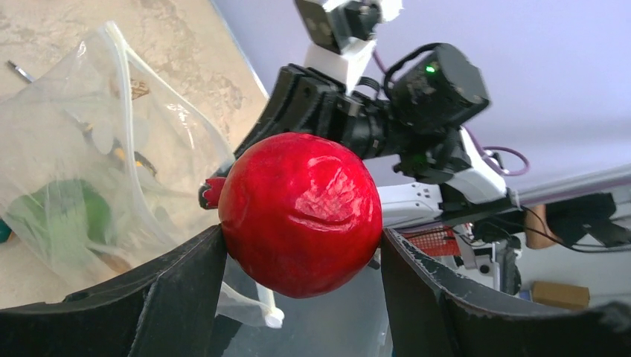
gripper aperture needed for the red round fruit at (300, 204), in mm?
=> 64
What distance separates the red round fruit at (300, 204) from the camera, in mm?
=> 115
